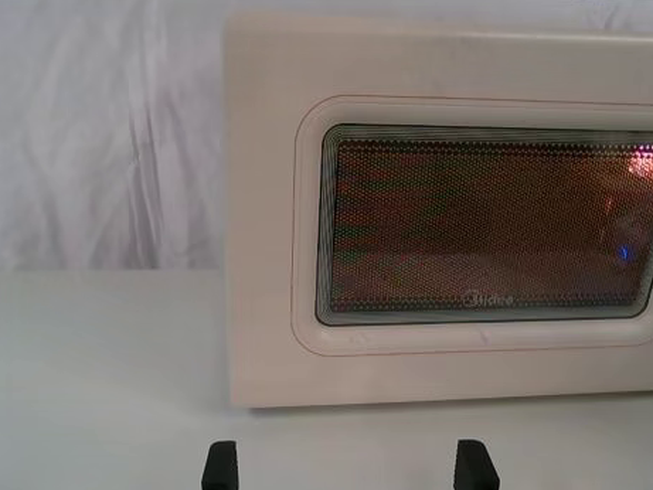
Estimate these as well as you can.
pixel 309,245 distance from lens - 33.0 centimeters
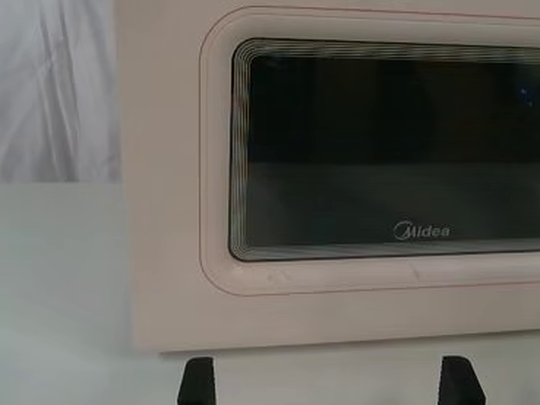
pixel 442,262 distance from lens - 35.0 centimeters
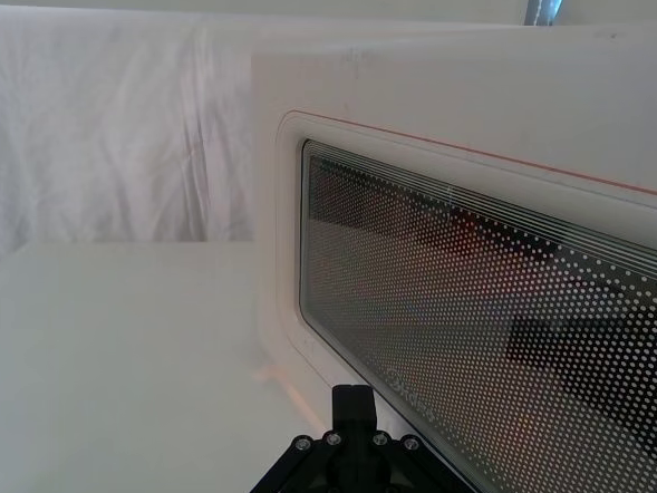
pixel 38,278 distance from lens - 51.1 centimeters
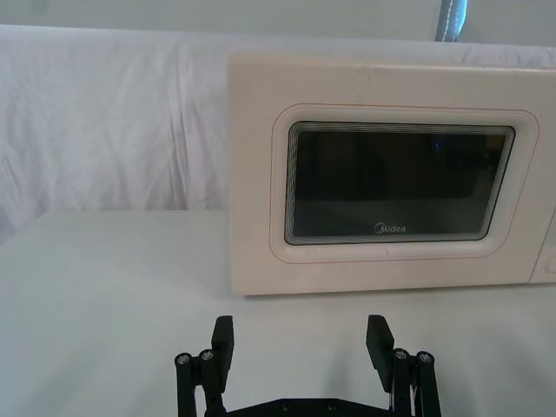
pixel 64,142 distance from lens - 63.2 centimeters
